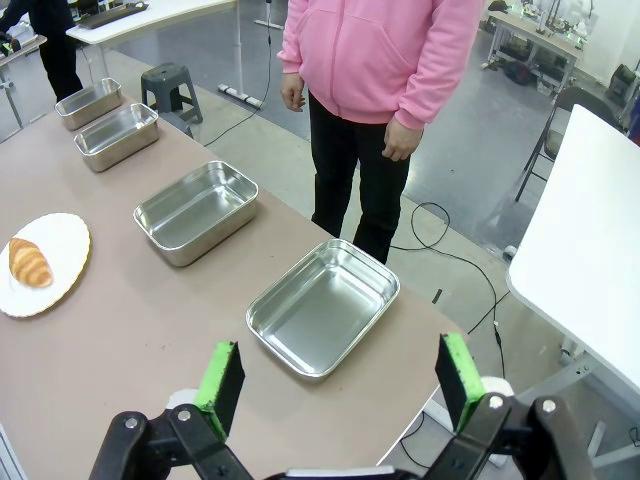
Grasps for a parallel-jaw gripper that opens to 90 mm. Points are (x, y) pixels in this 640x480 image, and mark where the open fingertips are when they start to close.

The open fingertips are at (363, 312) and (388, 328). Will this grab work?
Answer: Yes

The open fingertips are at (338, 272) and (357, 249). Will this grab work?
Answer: Yes

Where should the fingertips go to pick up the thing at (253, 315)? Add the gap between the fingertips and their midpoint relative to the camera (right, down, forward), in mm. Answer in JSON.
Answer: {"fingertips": [[302, 252], [308, 296]], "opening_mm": 74, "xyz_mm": [-21, 36, 500]}

